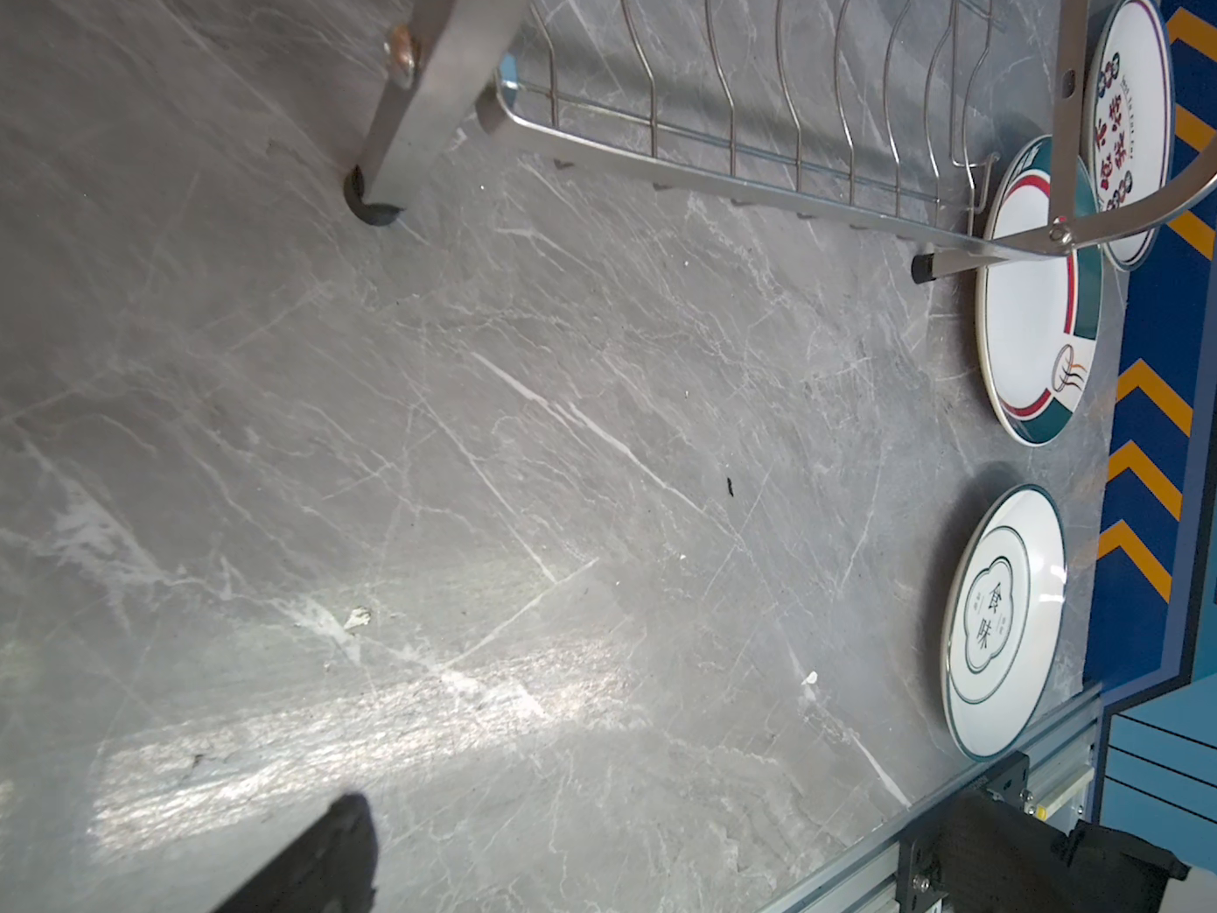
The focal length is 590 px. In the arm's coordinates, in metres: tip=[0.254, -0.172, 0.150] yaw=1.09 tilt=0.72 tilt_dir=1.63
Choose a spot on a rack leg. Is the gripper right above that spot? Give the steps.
Rack leg: pixel (450, 45)
Where the gripper would land: (414, 610)
Offset right in the picture ≈ -0.015 m (measured parallel to the ground, though from here the point appears right of the landing spot)
Offset up in the picture ≈ 0.123 m
Picture right, in the arm's axes = (cos(yaw), sin(yaw)) = (cos(1.09), sin(1.09)) = (0.462, 0.887)
Picture up, in the arm's axes = (-sin(yaw), cos(yaw)) = (-0.887, 0.462)
Move = offset right · picture right + offset up · picture up = -0.015 · (0.462, 0.887) + 0.123 · (-0.887, 0.462) = (-0.116, 0.044) m
Goal = tip + move = (0.254, -0.172) + (-0.116, 0.044) = (0.138, -0.128) m
Distance to move = √((-0.116)² + 0.044²) = 0.124 m
Lined up (within 0.02 m)? 0.124 ≥ 0.02, so no
